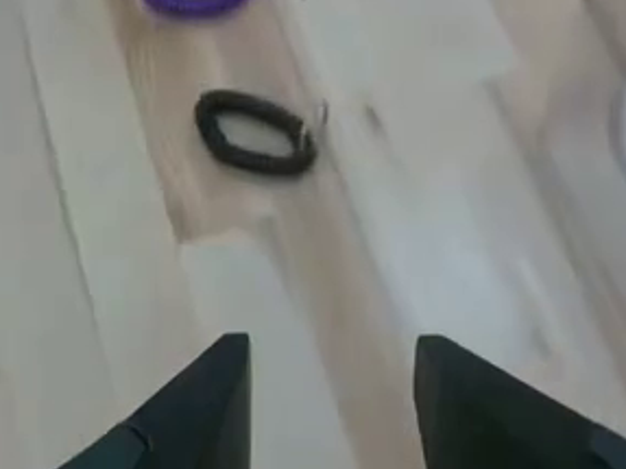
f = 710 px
Does the black keychain at (223, 103) fit in 0.7 inches of space side to side? (yes/no)
No.
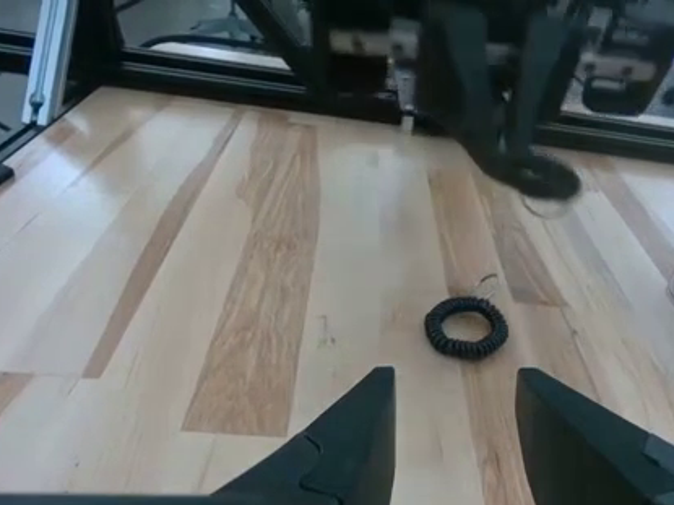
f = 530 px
Does the black coil at (466, 349) fit in 3 inches of space side to side? (yes/no)
Yes.
